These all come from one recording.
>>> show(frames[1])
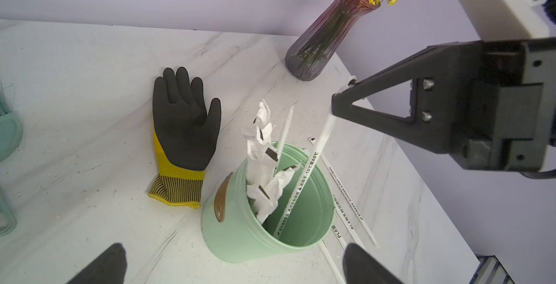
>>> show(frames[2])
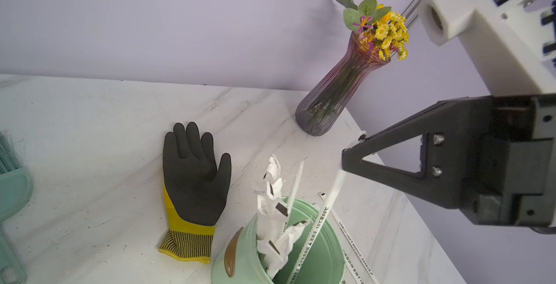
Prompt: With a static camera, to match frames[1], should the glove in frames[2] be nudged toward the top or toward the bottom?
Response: toward the top

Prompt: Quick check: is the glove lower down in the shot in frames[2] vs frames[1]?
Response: yes

